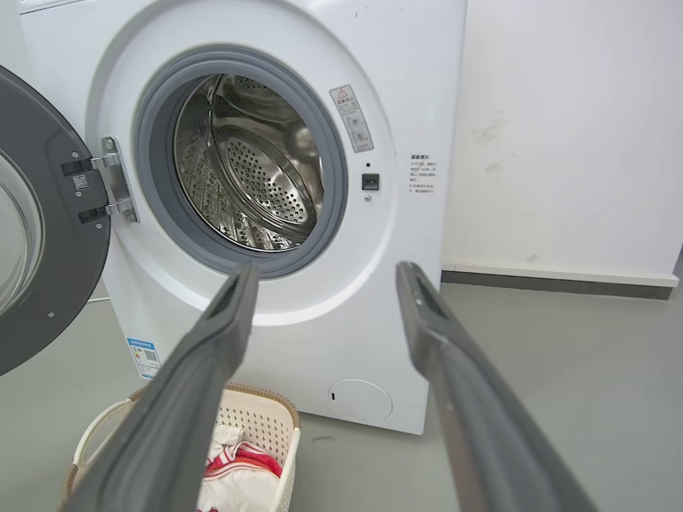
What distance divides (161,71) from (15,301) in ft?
1.270

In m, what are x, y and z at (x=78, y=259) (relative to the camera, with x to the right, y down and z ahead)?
(-0.409, 0.005, 0.518)

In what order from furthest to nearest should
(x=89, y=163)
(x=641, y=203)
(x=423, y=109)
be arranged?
(x=641, y=203), (x=89, y=163), (x=423, y=109)

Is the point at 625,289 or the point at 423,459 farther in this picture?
the point at 625,289

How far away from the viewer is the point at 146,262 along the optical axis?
1.983ft

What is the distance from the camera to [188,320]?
62.8 centimetres

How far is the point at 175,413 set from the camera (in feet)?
0.205

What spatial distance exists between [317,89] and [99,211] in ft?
1.295

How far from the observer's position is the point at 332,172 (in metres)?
0.466

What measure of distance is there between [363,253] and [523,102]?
0.679 m

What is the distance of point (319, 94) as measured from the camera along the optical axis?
42.9 centimetres

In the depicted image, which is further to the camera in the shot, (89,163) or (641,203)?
(641,203)

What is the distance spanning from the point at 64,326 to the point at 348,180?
1.670 ft

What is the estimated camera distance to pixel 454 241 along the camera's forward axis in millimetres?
1064

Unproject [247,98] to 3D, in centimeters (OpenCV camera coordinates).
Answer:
(-21.7, -36.7, 79.3)

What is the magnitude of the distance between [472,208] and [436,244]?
0.634 metres

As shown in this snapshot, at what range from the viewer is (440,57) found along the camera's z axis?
1.202ft

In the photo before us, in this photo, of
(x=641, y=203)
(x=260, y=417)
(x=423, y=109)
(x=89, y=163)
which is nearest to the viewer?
(x=423, y=109)

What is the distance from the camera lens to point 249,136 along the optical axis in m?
0.855

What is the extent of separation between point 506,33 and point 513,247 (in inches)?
21.87

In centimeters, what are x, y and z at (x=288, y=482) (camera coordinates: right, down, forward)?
(-6.9, 29.2, 44.9)

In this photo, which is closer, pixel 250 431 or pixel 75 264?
pixel 75 264

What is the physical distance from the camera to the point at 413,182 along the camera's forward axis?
0.430 meters
